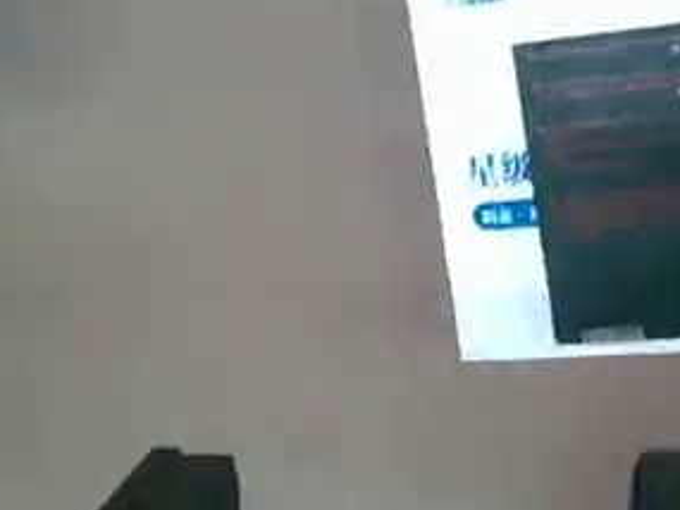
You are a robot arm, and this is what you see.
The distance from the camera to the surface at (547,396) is 21.9 inches.
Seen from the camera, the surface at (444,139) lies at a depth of 19.3 inches.
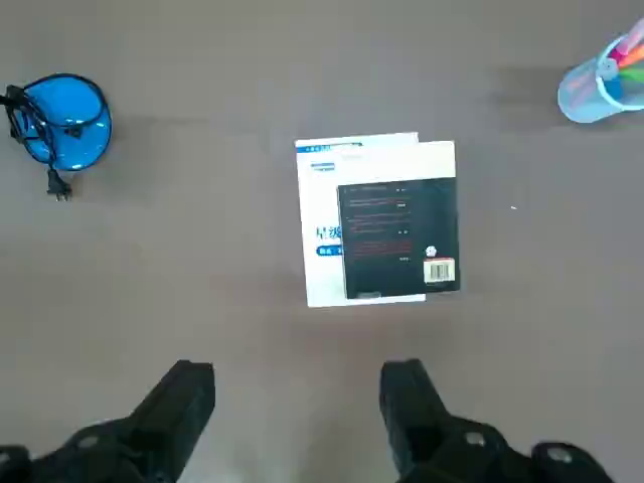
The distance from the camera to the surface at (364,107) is 22.6 inches.
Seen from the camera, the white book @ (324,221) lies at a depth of 21.8 inches.
